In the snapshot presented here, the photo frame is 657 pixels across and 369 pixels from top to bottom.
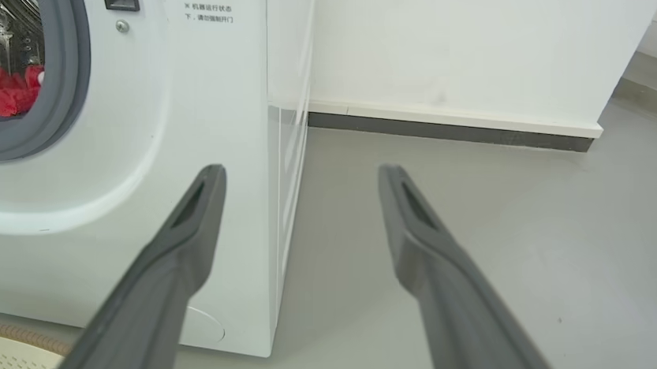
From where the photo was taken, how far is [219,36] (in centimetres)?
23.2

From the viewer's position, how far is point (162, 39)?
247 mm

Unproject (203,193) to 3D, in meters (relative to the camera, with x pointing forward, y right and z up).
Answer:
(0.095, -0.032, -0.002)

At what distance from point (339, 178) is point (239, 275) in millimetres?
480

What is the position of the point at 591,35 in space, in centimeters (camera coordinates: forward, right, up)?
(78.6, 52.8, 29.9)

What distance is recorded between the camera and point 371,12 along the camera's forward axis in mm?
795

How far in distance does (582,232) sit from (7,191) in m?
0.922

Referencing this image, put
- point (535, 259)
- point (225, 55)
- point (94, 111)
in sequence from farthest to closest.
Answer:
point (535, 259), point (94, 111), point (225, 55)

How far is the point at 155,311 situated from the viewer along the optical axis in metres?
0.068

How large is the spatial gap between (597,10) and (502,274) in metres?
0.541

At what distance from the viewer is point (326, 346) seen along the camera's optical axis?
0.580m

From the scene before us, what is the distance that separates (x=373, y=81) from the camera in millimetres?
902

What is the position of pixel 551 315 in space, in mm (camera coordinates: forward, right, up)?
(647, 349, -205)

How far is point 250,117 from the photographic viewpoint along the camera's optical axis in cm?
27.2

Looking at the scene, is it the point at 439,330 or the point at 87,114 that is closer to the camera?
the point at 439,330

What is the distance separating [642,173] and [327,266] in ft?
2.592

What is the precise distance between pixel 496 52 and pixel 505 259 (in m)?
0.427

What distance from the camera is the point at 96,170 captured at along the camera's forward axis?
1.128 ft

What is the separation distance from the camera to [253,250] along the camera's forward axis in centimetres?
37.8

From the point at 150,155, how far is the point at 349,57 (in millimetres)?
653

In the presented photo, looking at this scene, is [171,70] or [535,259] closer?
[171,70]

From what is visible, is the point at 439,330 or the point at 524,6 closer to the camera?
the point at 439,330

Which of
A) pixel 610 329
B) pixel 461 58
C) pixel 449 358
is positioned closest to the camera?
pixel 449 358
